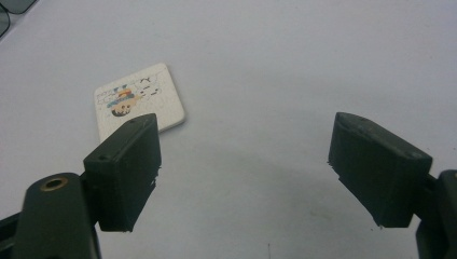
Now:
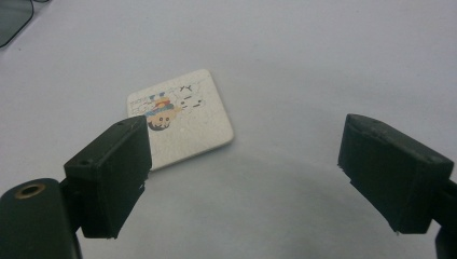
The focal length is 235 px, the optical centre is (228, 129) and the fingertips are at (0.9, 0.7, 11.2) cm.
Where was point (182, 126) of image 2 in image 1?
[141, 111]
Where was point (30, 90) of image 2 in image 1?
[8, 91]
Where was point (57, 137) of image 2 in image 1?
[32, 130]
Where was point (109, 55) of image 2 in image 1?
[79, 57]
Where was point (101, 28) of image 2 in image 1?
[73, 34]
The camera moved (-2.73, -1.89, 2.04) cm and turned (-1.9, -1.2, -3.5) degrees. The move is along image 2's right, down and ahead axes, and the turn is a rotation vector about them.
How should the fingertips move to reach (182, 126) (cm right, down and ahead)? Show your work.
Match in image 1: (141, 111)
Lens distortion: small
With the camera's turn undone = (141, 111) rotated by (1.9, 1.2, 3.5) degrees = (148, 98)
Disparity in x = 148 − 182 = -34 px
Pixels from centre = 148 − 228 = -80 px
Depth = (focal length × move right − pixels from centre × move ahead) ÷ disparity = (235 × (-2.73) − (-80) × 2.04) ÷ (-34) = (-641.55 − (-163.2)) ÷ (-34) = -478.35 ÷ (-34) = 14.1 cm
Right of the camera = (x − centre x) × depth ÷ focal length = (182 − 228) × 14.1 ÷ 235 = -2.8 cm
Down from the camera = (y − centre y) × depth ÷ focal length = (126 − 129) × 14.1 ÷ 235 = -0.2 cm
Offset = (right, down, depth) − fingertips = (-2.8, -0.2, 14.1) − (0.9, 0.7, 11.2) = (-3.7, -0.9, 2.9) cm
Would the fingertips close on that exact spot? no
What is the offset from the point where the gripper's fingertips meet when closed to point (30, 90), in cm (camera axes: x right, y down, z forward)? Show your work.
Match in image 1: (8, 91)
Lens distortion: small
With the camera's turn undone = (8, 91) rotated by (1.9, 1.2, 3.5) degrees = (19, 71)
Disparity in y = 71 − 90 = -19 px
Pixels from centre = 71 − 129 = -58 px
Depth = (focal length × move down − pixels from centre × move ahead) ÷ disparity = (235 × (-1.89) − (-58) × 2.04) ÷ (-19) = (-444.15 − (-118.32)) ÷ (-19) = -325.83 ÷ (-19) = 17.1 cm
Right of the camera = (x − centre x) × depth ÷ focal length = (30 − 228) × 17.1 ÷ 235 = -14.4 cm
Down from the camera = (y − centre y) × depth ÷ focal length = (90 − 129) × 17.1 ÷ 235 = -2.8 cm
Offset = (right, down, depth) − fingertips = (-14.4, -2.8, 17.1) − (0.9, 0.7, 11.2) = (-15.3, -3.5, 5.9) cm
Would the fingertips close on that exact spot? no
